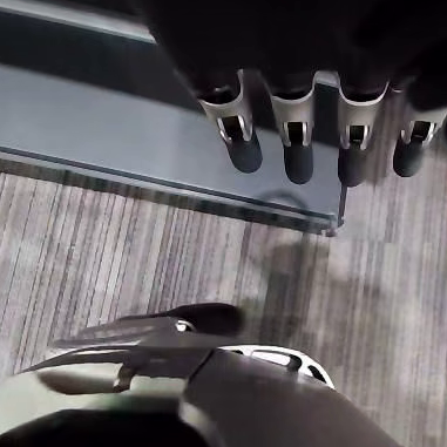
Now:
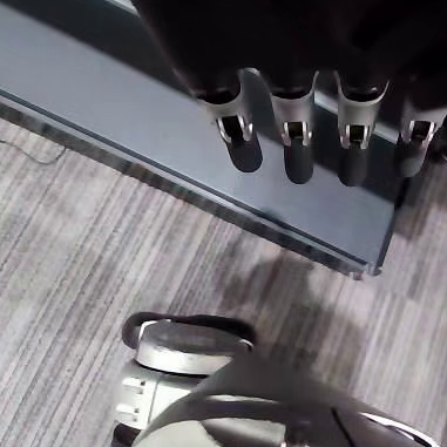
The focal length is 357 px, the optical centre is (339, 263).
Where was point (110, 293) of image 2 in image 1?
[85, 306]
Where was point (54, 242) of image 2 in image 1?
[15, 269]
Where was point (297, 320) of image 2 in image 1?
[279, 290]
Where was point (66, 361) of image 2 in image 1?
hidden
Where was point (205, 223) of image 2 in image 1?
[162, 215]
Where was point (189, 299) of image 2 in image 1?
[165, 294]
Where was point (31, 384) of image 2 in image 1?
hidden
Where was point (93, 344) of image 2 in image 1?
hidden
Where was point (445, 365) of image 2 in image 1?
[436, 298]
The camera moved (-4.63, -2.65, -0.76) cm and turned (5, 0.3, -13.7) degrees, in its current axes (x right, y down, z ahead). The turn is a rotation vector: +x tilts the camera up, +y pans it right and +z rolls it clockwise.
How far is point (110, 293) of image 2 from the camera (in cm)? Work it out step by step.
Same point in image 1: (85, 306)
Lens distortion: small
With the camera's turn undone = (85, 306) rotated by (-5, -0.3, 13.7) degrees = (74, 275)
Disparity in x = 74 − 110 = -36 px
Pixels from centre = 74 − 339 = -265 px
Depth = (focal length × move right − pixels from centre × move ahead) ÷ disparity = (357 × (-4.63) − (-265) × (-0.76)) ÷ (-36) = (-1652.91 − 201.4) ÷ (-36) = -1854.31 ÷ (-36) = 51.5 cm
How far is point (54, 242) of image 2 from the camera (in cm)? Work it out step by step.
Same point in image 1: (15, 269)
Lens distortion: small
With the camera's turn undone = (15, 269) rotated by (-5, -0.3, 13.7) degrees = (17, 223)
Disparity in x = 17 − 54 = -37 px
Pixels from centre = 17 − 339 = -322 px
Depth = (focal length × move right − pixels from centre × move ahead) ÷ disparity = (357 × (-4.63) − (-322) × (-0.76)) ÷ (-37) = (-1652.91 − 244.72) ÷ (-37) = -1897.63 ÷ (-37) = 51.3 cm
